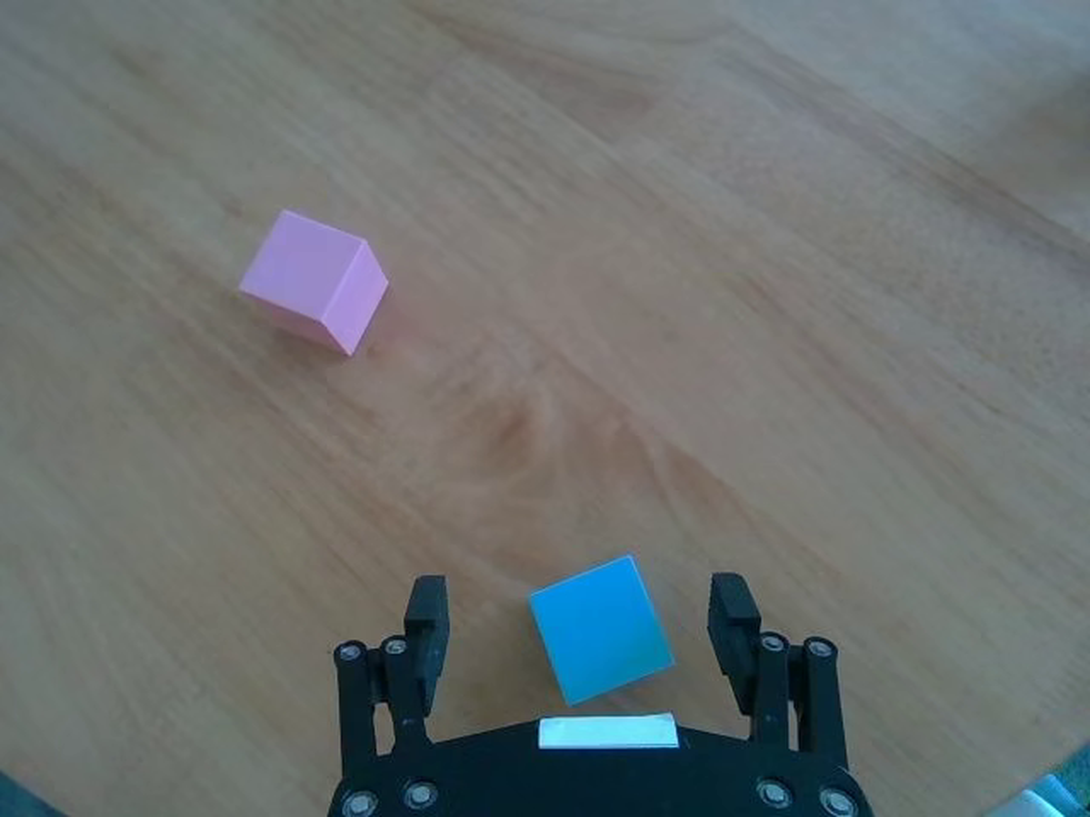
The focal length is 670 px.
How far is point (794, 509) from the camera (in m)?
0.213
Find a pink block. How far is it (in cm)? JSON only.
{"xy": [315, 281], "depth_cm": 20.4}
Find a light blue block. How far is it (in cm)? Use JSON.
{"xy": [600, 628], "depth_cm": 17.5}
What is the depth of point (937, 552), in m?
0.208
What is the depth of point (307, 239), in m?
0.208
